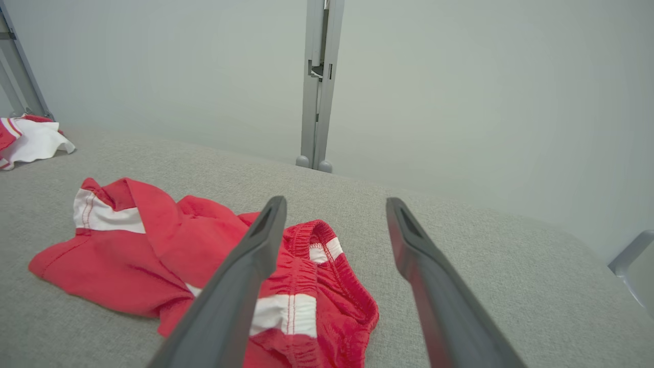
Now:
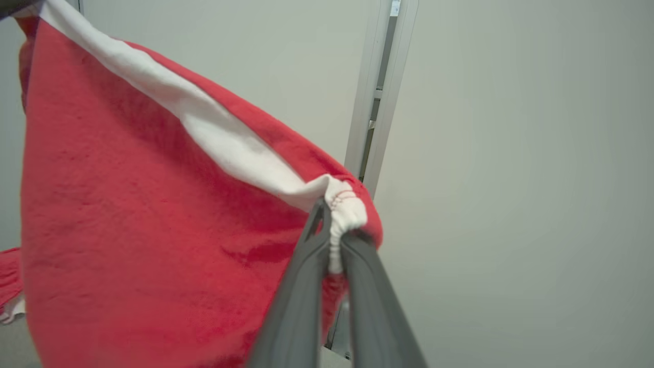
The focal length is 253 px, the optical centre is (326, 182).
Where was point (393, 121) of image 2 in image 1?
out of view
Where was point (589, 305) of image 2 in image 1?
[519, 117]
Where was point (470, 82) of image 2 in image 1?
out of view
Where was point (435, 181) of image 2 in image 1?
[394, 23]
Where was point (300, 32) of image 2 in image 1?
out of view
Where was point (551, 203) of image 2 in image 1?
[491, 28]
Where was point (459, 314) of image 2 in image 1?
[419, 147]
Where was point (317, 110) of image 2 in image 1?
out of view
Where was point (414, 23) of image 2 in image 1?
out of view
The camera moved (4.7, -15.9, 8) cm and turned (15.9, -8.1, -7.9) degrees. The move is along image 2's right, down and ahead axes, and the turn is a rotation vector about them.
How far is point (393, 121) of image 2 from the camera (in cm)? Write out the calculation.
Match in image 1: out of view, so can't triangulate
Depth by eye ≈ 51.1 cm
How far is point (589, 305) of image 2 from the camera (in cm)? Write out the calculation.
Match in image 1: (519, 117)
Lens distortion: too large to triangulate
Depth by eye ≈ 44.4 cm
